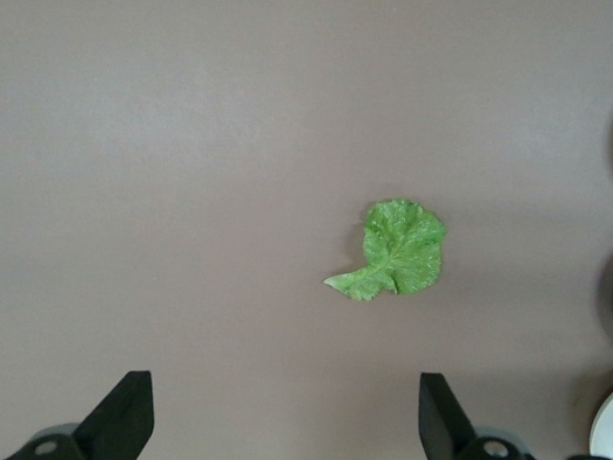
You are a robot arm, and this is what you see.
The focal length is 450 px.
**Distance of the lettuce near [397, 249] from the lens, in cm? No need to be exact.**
I'd say 60 cm.

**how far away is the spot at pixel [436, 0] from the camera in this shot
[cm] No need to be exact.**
Looks like 56 cm.

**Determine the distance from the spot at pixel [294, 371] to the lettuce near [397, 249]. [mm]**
It comes to 227 mm.

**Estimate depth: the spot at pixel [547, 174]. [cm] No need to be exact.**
Roughly 59 cm from the viewpoint.

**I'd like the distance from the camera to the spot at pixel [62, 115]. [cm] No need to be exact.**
Estimated at 59 cm.

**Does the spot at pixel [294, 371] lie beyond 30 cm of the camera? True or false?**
True

